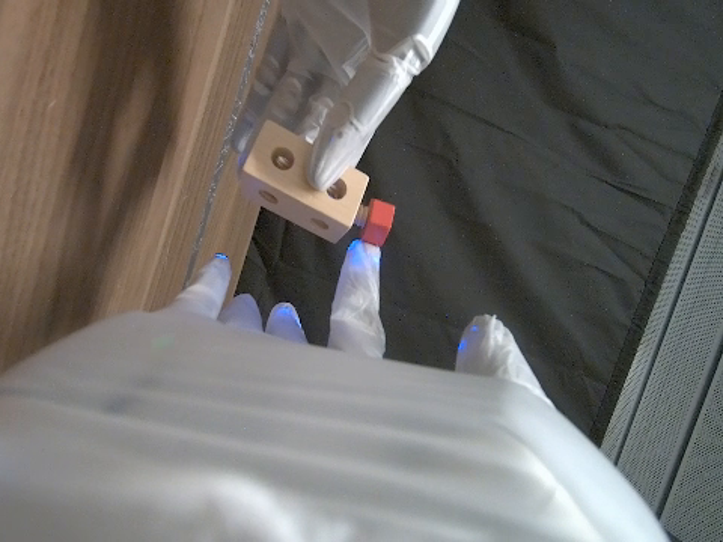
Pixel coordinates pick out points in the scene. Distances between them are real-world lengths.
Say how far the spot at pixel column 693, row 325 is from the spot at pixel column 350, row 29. 1674 mm
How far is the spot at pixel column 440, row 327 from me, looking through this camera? 698 mm
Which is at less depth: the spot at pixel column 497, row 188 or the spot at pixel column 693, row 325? The spot at pixel column 497, row 188
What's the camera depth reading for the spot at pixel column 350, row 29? 182 mm
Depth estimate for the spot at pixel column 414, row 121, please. 673 mm
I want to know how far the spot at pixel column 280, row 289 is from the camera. 641 mm
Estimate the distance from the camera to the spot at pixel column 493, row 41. 691 mm
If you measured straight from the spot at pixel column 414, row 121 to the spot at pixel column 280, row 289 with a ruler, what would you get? 399 mm
